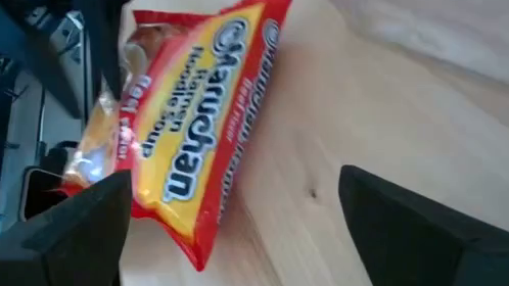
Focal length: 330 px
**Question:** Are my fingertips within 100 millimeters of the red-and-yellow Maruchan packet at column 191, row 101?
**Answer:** yes

